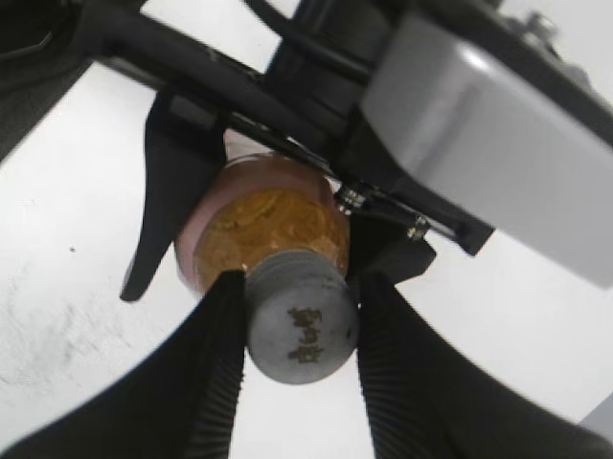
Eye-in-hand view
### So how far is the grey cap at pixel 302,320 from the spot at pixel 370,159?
4.6 centimeters

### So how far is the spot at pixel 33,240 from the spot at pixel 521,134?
30.8 centimeters

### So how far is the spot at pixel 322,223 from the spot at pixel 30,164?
22.3 centimeters

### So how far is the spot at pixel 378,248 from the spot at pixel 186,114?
8.1 centimeters

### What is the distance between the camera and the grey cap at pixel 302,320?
11.1 centimeters

